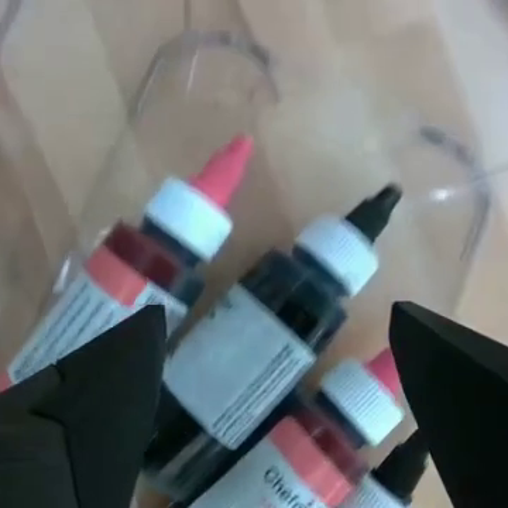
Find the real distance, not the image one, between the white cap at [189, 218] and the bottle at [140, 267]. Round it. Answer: approx 2 centimetres
